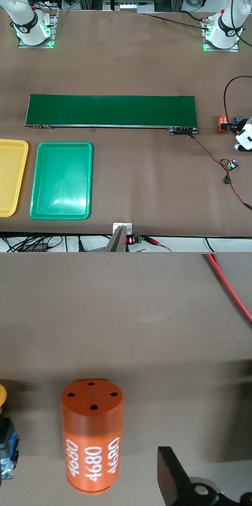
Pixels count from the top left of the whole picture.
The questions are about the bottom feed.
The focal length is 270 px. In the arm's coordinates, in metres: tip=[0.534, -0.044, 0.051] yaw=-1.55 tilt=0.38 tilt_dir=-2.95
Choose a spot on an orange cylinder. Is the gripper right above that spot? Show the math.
Orange cylinder: pixel (92, 437)
Spot straight below the gripper: (80, 437)
Error right in the picture ≈ 0.008 m
Error up in the picture ≈ 0.001 m
Picture right, in the arm's axes = (cos(yaw), sin(yaw)) = (cos(-1.55), sin(-1.55)) = (0.021, -1.000)
Picture up, in the arm's axes = (-sin(yaw), cos(yaw)) = (1.000, 0.021)
Move = error right · picture right + error up · picture up = 0.008 · (0.021, -1.000) + 0.001 · (1.000, 0.021) = (0.001, -0.008) m
Target = tip + move = (0.534, -0.044) + (0.001, -0.008) = (0.535, -0.052) m
Length of the move = √(0.001² + (-0.008)²) = 0.008 m
Lined up (within 0.02 m)? 0.008 < 0.02, so yes
